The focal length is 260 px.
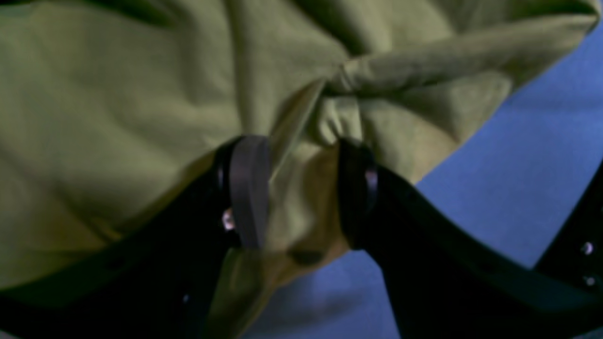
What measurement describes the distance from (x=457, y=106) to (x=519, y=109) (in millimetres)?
35

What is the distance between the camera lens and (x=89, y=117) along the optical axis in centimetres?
10.1

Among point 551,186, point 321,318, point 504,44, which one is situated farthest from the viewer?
point 321,318

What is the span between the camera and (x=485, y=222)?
0.12 m

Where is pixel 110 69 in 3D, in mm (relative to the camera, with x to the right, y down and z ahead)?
(-73, -38, 98)

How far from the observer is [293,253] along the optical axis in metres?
0.11

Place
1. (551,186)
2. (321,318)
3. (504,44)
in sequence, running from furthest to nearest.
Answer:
(321,318) > (551,186) > (504,44)

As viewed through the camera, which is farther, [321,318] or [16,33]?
[321,318]

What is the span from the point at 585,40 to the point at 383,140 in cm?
8.9

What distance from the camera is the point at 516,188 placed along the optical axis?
0.384 feet

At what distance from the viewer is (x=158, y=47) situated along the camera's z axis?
0.10 meters

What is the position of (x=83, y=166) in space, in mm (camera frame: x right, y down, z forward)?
(-87, -1, 102)

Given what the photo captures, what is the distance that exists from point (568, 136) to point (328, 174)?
10.6 cm

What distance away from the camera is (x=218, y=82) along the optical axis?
0.10m

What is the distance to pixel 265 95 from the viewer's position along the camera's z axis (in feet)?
0.33

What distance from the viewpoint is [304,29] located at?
9.4 centimetres

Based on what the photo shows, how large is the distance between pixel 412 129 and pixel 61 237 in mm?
154

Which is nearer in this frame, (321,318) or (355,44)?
(355,44)

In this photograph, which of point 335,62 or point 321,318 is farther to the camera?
point 321,318

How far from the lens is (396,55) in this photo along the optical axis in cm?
9.1

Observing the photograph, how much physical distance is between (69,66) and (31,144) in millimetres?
35

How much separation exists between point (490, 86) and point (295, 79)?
0.239 ft

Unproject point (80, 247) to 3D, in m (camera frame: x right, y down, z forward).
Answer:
(-0.097, 0.034, 0.112)
